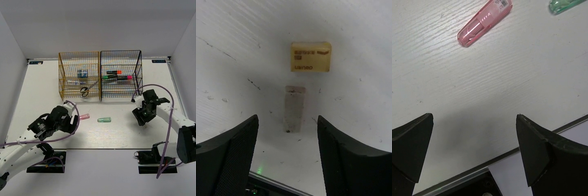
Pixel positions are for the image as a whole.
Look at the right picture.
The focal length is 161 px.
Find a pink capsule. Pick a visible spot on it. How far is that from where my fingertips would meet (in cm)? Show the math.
Where the fingertips would meet: at (473, 117), depth ~ 14.9 cm
Pink capsule: at (484, 22), depth ~ 21.0 cm
Forward = object depth - fingertip depth = 21.0 - 14.9 = 6.1 cm
Right of the fingertips ~ 1.2 cm
Down from the fingertips ~ -11.8 cm
Distance = sqrt(forward**2 + right**2 + down**2) = sqrt(6.1**2 + 1.2**2 + (-11.8)**2) = 13.3 cm
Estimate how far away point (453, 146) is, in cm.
25.3
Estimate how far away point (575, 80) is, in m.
0.245
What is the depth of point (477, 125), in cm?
24.9
